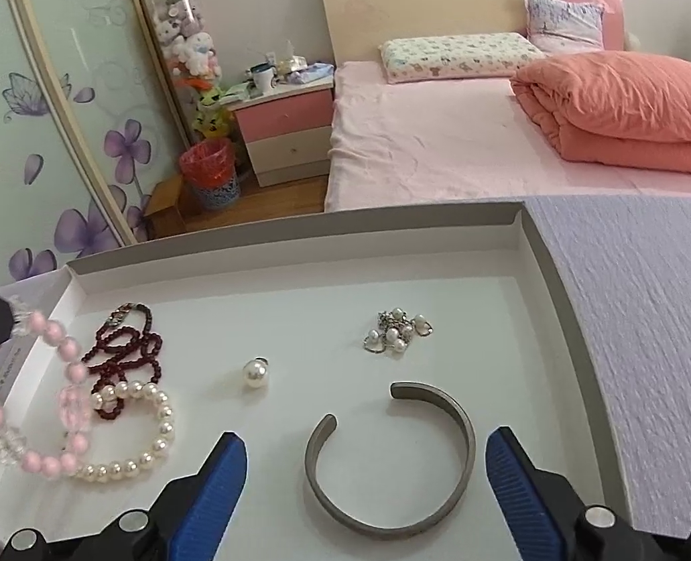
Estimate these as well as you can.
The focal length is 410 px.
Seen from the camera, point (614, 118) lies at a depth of 75.3cm.
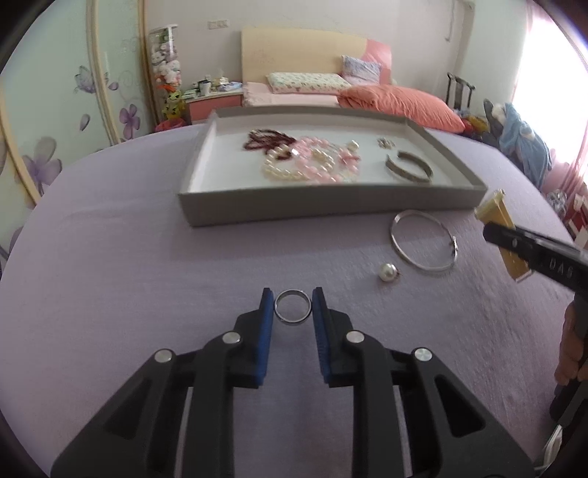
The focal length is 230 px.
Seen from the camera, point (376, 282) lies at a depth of 14.9cm.
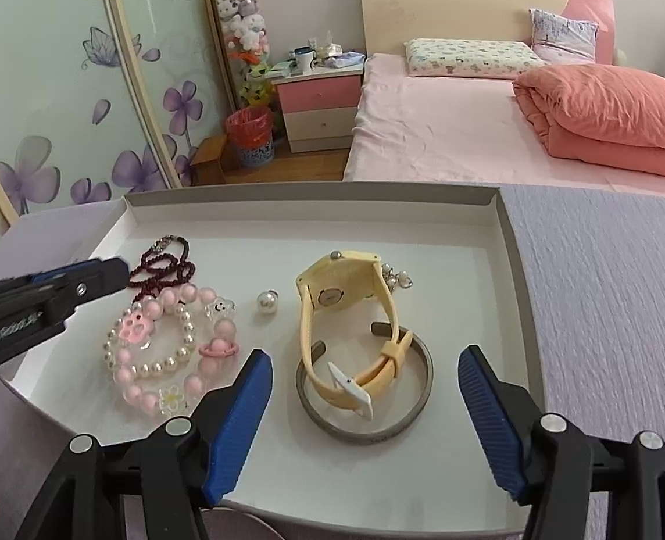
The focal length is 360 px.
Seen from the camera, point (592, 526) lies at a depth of 9.7cm.
